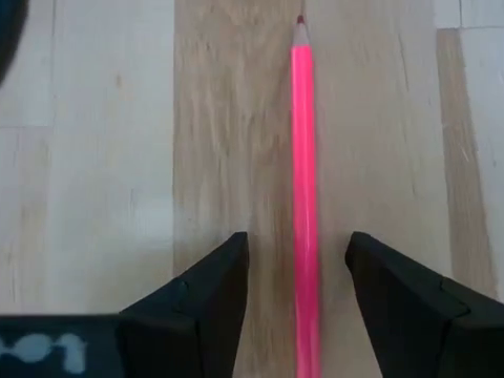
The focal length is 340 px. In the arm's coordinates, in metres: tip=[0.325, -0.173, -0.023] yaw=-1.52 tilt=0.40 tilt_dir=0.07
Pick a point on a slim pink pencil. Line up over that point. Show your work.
Slim pink pencil: at (306, 250)
Going straight down, the gripper lands at: (303, 252)
Offset right in the picture ≈ -0.001 m
Offset up in the picture ≈ 0.003 m
Picture right, in the arm's axes = (cos(yaw), sin(yaw)) = (cos(-1.52), sin(-1.52)) = (0.051, -0.999)
Picture up, in the arm's axes = (-sin(yaw), cos(yaw)) = (0.999, 0.051)
Move = offset right × picture right + offset up × picture up = -0.001 × (0.051, -0.999) + 0.003 × (0.999, 0.051) = (0.003, 0.001) m
Goal = tip + move = (0.325, -0.173) + (0.003, 0.001) = (0.328, -0.172) m
Distance to move = √(0.003² + 0.001²) = 0.003 m
Lined up already (within 0.02 m)? 0.003 < 0.02, so yes
